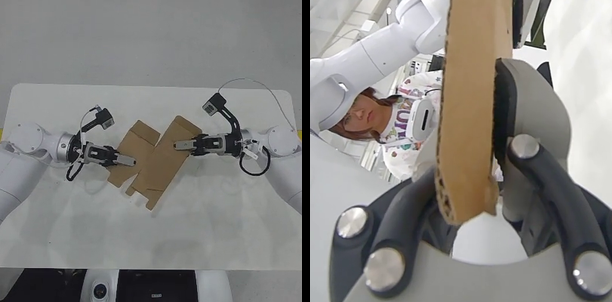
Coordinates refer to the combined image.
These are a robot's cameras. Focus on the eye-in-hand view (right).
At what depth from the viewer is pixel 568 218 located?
2.79 inches

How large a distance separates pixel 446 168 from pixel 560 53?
1.708 ft

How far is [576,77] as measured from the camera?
44.6 cm

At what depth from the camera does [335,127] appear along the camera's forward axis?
95.9 cm

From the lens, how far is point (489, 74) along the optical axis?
0.09 m

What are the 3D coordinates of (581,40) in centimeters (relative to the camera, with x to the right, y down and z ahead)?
(20.4, -18.4, 42.3)

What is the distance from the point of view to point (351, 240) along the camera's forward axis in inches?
3.06

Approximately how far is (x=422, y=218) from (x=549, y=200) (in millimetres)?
34

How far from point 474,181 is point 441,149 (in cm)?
1.5

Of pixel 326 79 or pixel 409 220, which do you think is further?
pixel 326 79

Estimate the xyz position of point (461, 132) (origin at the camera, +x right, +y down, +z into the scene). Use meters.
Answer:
(0.000, -0.006, 0.083)

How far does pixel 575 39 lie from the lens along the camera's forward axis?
0.45 metres

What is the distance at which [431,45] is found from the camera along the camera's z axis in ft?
1.76

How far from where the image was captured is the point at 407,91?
1021 mm

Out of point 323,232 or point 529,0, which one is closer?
point 529,0

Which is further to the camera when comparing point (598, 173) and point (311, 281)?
point (311, 281)

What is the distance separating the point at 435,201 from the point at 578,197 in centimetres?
3.9
